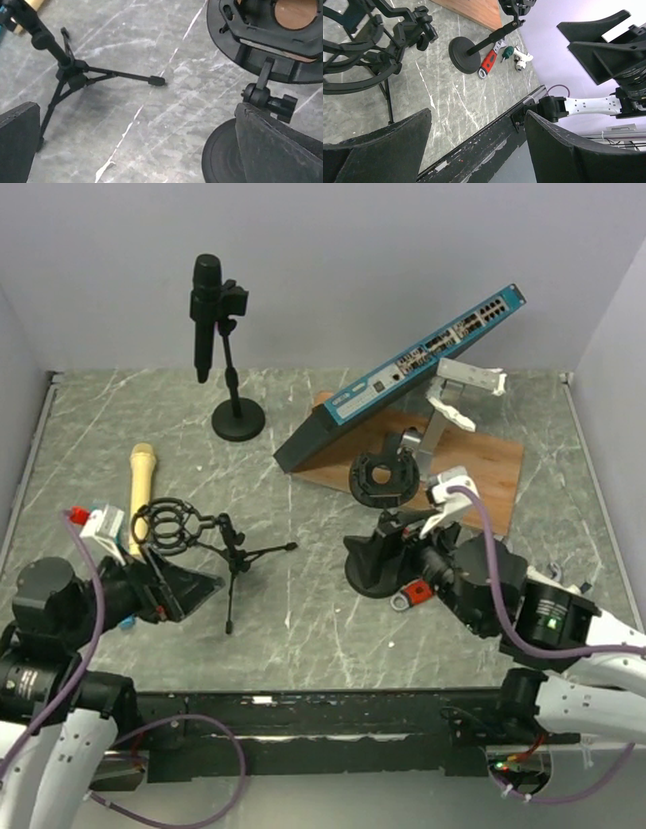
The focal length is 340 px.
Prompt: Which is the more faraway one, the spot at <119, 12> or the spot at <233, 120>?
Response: the spot at <119, 12>

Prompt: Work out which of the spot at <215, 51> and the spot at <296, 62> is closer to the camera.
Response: the spot at <296, 62>

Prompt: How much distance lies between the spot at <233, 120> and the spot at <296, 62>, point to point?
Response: 19.9 cm

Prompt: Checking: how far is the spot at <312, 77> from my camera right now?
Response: 21.0 cm

